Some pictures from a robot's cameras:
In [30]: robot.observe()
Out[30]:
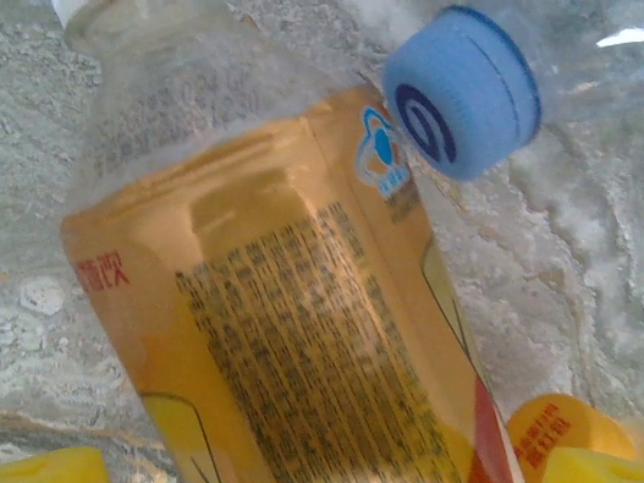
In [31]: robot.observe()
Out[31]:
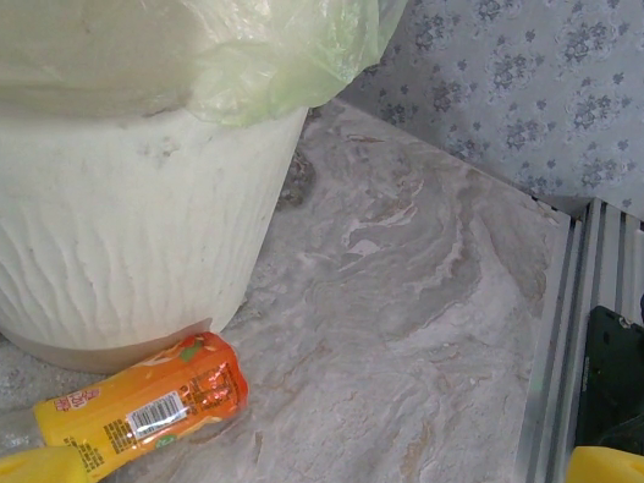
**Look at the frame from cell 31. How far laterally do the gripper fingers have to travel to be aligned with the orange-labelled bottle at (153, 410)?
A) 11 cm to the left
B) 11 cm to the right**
A)

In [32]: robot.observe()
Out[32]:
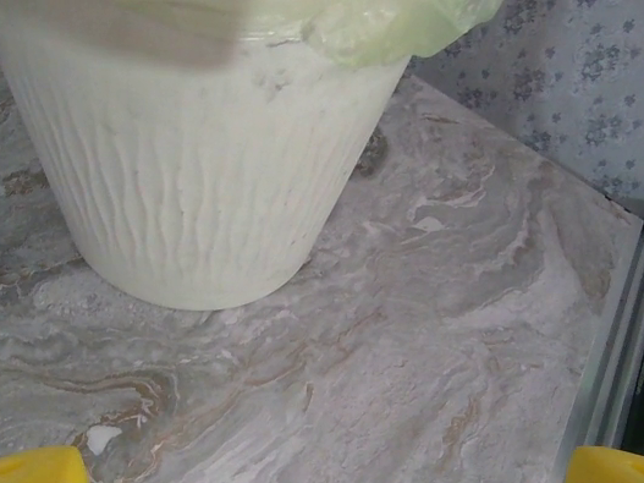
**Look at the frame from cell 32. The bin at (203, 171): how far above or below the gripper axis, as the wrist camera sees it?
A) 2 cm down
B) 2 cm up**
B)

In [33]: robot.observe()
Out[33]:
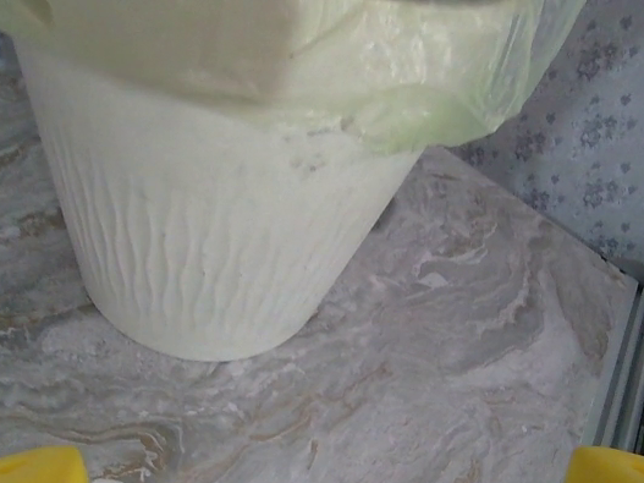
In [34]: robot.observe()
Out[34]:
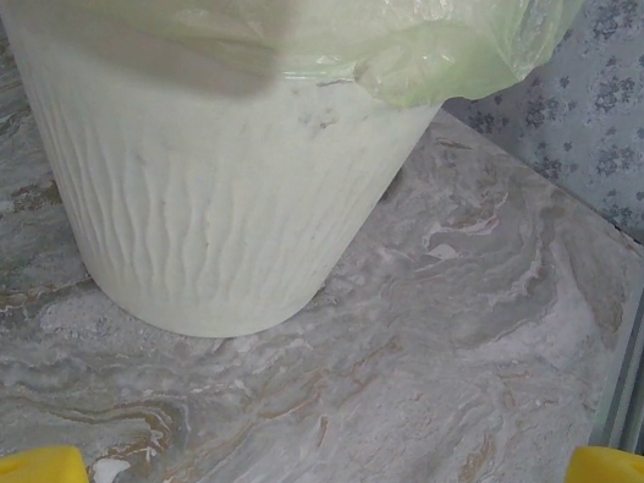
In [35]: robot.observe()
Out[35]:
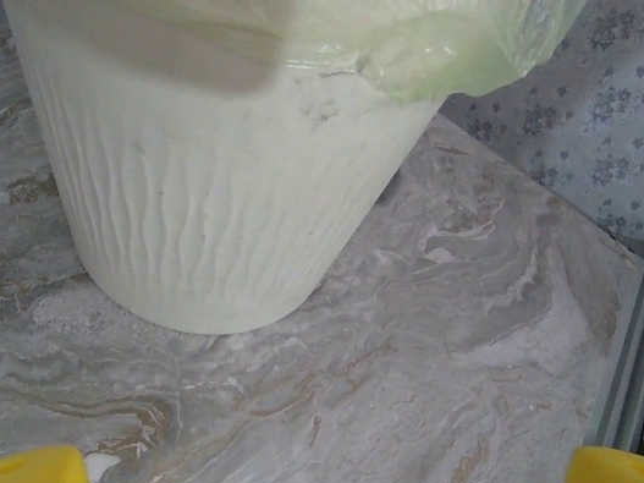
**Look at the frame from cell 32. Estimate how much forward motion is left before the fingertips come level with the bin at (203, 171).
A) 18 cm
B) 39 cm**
A)

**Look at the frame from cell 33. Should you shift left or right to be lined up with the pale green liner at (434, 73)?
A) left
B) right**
B)

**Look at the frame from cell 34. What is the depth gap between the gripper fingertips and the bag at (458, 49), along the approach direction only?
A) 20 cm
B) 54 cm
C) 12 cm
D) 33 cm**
C)

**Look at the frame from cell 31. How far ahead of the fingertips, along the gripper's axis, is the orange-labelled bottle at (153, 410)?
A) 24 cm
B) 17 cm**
B)

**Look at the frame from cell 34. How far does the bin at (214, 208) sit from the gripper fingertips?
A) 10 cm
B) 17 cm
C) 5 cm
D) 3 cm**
B)

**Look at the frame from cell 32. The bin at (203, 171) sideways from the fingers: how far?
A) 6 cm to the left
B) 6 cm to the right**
A)

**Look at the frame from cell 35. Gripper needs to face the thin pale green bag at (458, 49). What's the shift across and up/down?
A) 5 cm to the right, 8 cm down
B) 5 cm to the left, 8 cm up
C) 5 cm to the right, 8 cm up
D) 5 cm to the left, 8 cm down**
C)

